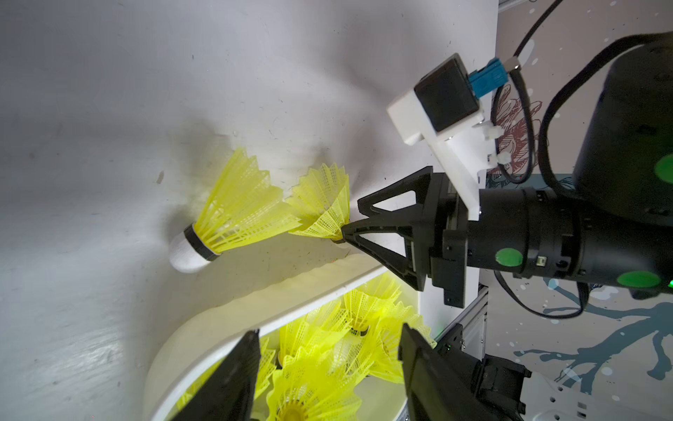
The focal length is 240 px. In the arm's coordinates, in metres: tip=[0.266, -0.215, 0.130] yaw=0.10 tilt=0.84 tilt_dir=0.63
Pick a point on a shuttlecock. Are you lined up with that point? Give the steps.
Shuttlecock: at (246, 214)
Spot straight below the gripper: (229, 268)
Gap right in the picture ≈ -0.002 m
Gap up in the picture ≈ 0.041 m
Picture right, in the arm's axes = (cos(yaw), sin(yaw)) = (cos(0.10), sin(0.10)) = (0.995, 0.100)
Picture up, in the arm's axes = (-sin(yaw), cos(yaw)) = (-0.100, 0.995)
Move = gap right × picture right + gap up × picture up = -0.002 × (0.995, 0.100) + 0.041 × (-0.100, 0.995) = (-0.006, 0.041) m
Target = tip + move = (0.266, -0.215) + (-0.006, 0.041) = (0.260, -0.174) m
Distance to move = √((-0.006)² + 0.041²) = 0.041 m
Lined up (within 0.02 m)? 0.041 ≥ 0.02, so no
